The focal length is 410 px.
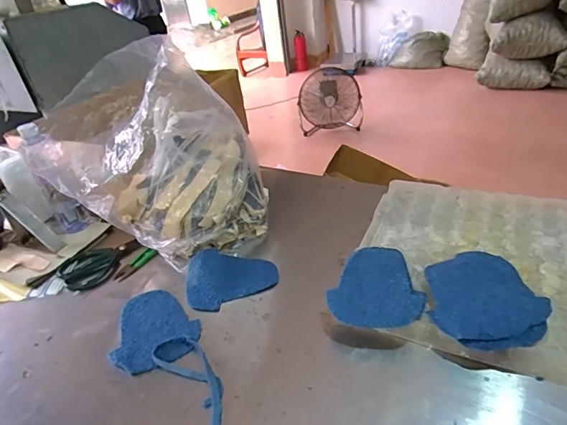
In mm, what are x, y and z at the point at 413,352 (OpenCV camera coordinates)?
(173, 185, 538)

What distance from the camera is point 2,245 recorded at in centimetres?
90.1

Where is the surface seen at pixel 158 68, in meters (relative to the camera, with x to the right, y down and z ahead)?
(-0.187, -0.216, 0.608)

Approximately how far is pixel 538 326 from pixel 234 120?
1.900 ft

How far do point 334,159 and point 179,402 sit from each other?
1.920 meters

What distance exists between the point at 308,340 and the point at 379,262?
0.551 ft

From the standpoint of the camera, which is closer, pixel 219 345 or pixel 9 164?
pixel 219 345

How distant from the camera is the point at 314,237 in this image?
2.591 feet

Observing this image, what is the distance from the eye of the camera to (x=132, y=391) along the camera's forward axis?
53.9 centimetres

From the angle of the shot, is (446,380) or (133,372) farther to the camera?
(133,372)

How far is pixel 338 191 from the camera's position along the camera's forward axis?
0.909 m

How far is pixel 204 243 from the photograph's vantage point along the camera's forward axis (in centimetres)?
75.3

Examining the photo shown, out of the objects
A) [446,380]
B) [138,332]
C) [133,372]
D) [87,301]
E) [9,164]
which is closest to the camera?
[446,380]

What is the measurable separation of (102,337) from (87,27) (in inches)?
33.52

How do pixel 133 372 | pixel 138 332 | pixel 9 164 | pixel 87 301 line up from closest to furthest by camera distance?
pixel 133 372
pixel 138 332
pixel 87 301
pixel 9 164

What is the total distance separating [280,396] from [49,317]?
0.440 meters

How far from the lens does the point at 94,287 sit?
74.7cm

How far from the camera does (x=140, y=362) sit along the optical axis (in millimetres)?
575

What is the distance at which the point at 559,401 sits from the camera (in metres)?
0.462

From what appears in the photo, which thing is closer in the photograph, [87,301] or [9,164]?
[87,301]

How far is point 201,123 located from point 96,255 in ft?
1.141

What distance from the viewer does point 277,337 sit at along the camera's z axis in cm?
58.9

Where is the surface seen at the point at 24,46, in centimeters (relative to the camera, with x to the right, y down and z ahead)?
(-65.0, -41.7, 101.7)
